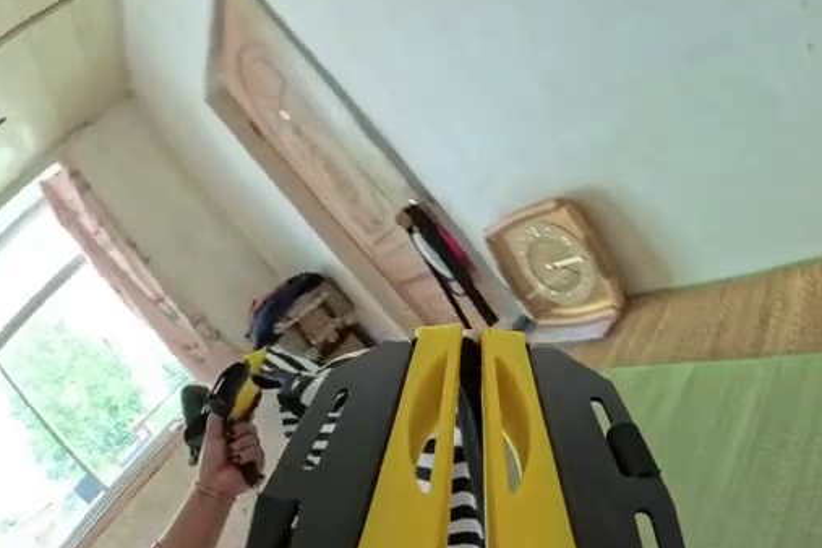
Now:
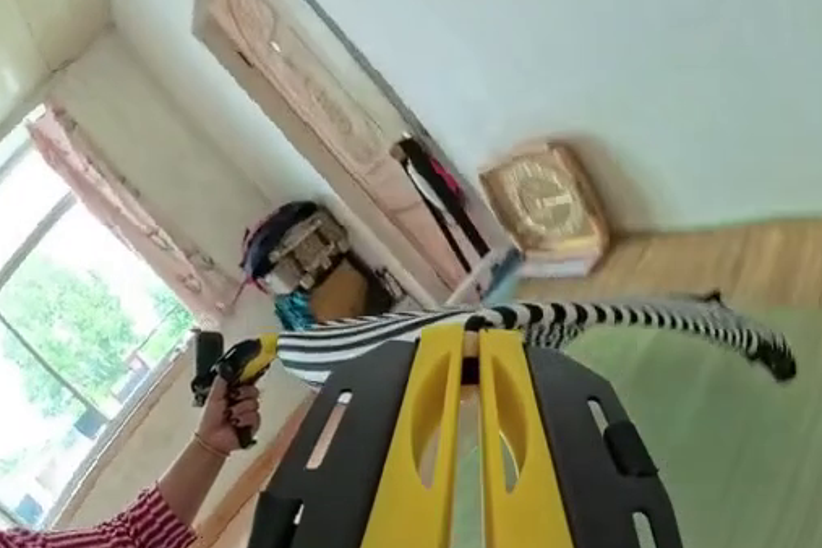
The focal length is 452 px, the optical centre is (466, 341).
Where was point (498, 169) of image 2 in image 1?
[505, 231]
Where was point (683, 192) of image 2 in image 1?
[699, 242]
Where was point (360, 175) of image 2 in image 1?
[367, 246]
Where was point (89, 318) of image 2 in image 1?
[101, 385]
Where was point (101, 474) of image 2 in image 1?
[96, 538]
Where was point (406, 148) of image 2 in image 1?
[412, 215]
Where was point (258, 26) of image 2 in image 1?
[268, 95]
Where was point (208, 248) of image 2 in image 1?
[214, 318]
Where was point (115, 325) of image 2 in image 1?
[125, 393]
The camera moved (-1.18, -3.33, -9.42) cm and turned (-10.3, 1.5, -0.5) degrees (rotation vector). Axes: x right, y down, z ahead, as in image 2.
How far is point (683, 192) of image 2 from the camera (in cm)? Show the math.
In image 1: (699, 242)
Lens distortion: too large to triangulate
Depth by eye ≈ 111.6 cm
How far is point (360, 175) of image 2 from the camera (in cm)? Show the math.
In image 1: (367, 246)
Lens distortion: too large to triangulate
Depth by eye ≈ 237.4 cm
